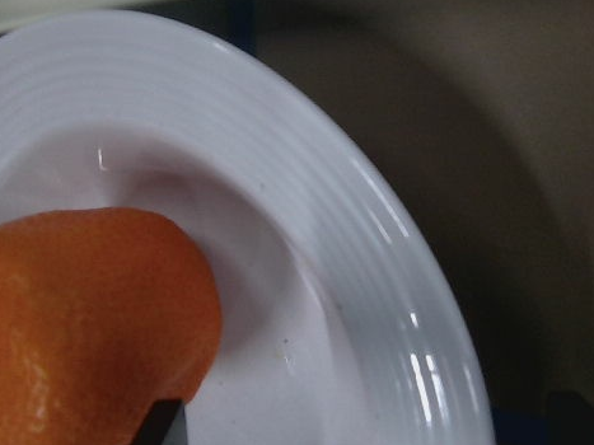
[INFO] estimated depth of point [543, 378]: 15.1 cm
[INFO] measured depth of point [42, 43]: 16.6 cm
[INFO] sensor-to-point [213, 112] distance: 14.7 cm
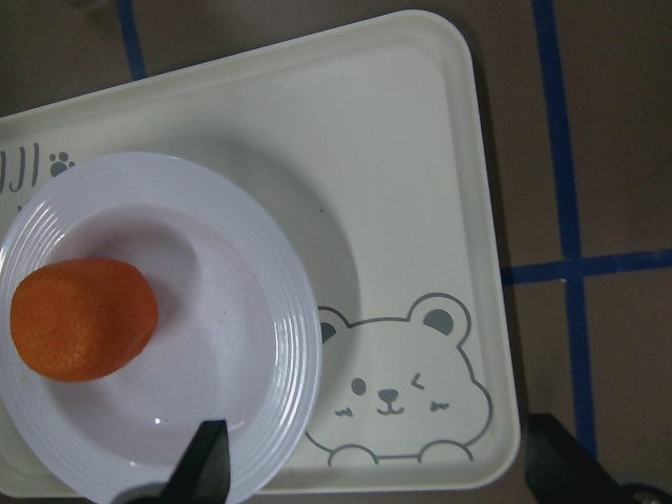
[INFO] estimated depth of point [423, 300]: 27.8 cm
[INFO] measured depth of point [358, 397]: 29.3 cm
[INFO] sensor-to-point [179, 225] distance: 29.2 cm
